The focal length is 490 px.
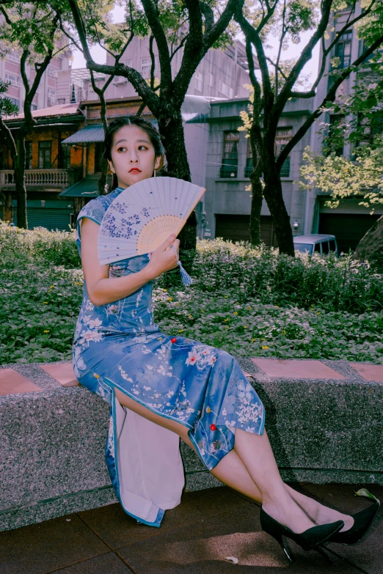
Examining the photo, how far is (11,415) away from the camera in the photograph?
1866 millimetres

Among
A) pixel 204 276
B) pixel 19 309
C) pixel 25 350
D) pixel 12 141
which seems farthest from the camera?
pixel 12 141

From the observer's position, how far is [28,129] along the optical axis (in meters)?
14.4

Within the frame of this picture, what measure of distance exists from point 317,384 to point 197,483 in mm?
747

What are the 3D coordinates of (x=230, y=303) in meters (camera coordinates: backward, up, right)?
(-5.16, -0.17, 0.41)

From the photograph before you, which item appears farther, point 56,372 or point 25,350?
point 25,350

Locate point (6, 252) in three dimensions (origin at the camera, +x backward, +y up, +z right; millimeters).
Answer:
(-9633, 678, -3641)

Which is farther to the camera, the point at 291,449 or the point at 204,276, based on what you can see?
the point at 204,276

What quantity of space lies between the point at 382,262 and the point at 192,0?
4.89 meters

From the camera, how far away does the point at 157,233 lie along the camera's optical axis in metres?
1.93

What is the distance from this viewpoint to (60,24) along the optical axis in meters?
13.0

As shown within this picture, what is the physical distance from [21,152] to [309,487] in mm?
14260

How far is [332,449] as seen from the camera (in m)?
2.39

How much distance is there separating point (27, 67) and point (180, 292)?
37983mm

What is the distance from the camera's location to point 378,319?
4637mm

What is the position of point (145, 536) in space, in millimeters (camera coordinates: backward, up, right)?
(-1922, -981, -180)

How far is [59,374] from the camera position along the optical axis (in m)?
2.28

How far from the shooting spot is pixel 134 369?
6.00 feet

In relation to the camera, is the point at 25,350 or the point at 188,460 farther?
the point at 25,350

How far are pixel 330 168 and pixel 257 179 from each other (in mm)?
1799

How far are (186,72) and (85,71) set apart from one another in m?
23.9

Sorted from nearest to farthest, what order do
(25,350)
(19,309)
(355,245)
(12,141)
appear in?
(25,350)
(19,309)
(12,141)
(355,245)

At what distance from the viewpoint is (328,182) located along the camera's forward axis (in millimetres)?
12945
